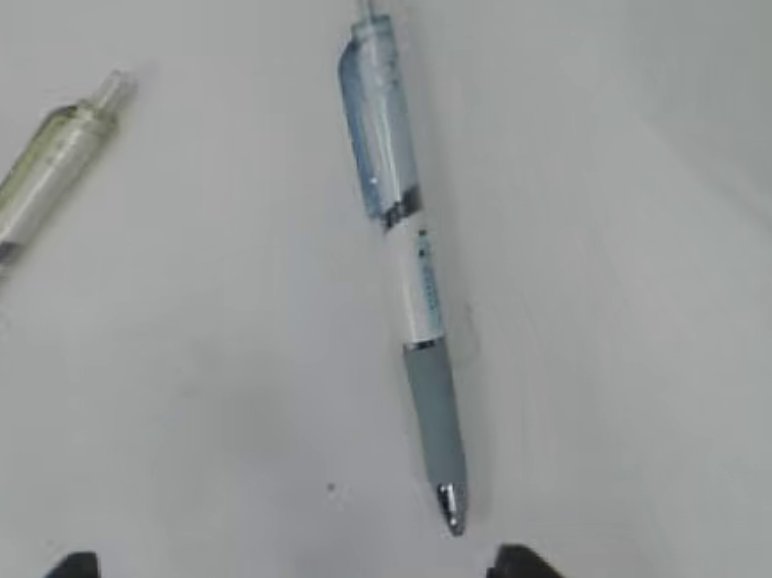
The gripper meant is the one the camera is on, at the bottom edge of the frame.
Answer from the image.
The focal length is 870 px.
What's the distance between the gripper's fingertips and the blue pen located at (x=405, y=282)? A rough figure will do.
About 0.13 meters.
